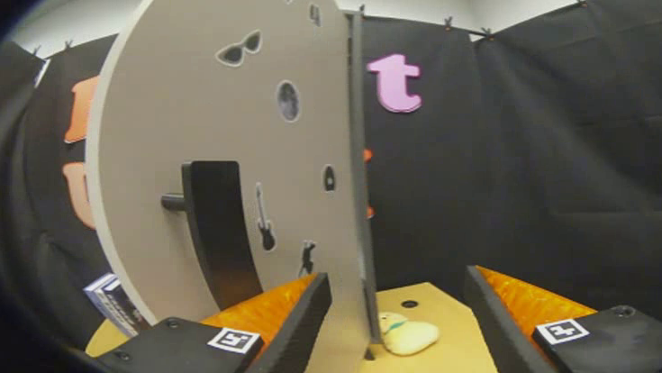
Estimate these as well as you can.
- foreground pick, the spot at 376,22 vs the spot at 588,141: the spot at 588,141
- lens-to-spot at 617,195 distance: 62 cm
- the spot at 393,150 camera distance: 101 cm
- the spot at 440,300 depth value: 89 cm
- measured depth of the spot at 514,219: 100 cm
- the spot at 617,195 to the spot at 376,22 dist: 116 cm
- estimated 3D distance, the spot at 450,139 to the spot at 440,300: 68 cm
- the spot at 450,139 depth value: 104 cm
